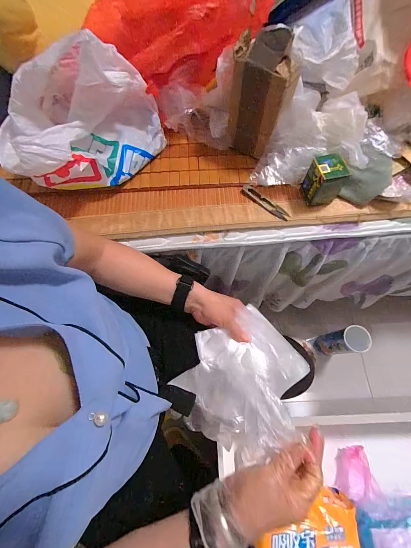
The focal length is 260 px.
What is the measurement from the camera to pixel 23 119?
1.258 feet

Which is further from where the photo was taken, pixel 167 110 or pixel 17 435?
pixel 167 110

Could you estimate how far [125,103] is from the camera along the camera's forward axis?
1.445ft

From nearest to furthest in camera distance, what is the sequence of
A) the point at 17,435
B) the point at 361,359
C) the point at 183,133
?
the point at 17,435
the point at 183,133
the point at 361,359

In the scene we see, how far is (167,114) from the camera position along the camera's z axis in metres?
0.48

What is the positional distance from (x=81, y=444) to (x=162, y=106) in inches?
20.28

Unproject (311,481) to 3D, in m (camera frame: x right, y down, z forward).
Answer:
(0.115, 0.226, 0.285)

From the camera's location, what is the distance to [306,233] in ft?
1.49

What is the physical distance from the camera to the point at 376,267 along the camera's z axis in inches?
21.17

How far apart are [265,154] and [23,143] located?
37.7cm

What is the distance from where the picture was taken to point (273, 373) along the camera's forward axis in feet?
1.36

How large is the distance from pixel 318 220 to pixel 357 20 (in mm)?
313

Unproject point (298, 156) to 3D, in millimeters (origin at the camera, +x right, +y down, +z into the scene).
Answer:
(154, -196, 425)

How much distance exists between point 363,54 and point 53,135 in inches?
19.30

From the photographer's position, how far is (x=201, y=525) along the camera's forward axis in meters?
0.28

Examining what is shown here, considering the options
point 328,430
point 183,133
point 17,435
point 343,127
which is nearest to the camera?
point 17,435

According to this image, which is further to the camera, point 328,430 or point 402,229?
point 328,430

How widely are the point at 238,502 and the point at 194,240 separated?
1.163 feet

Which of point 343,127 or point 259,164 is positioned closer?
point 343,127

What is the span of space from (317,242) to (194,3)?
1.390ft

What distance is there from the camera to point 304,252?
476 mm

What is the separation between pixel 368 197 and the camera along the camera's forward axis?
448 millimetres

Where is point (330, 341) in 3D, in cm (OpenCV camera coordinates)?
(37.0, 19.8, 77.1)
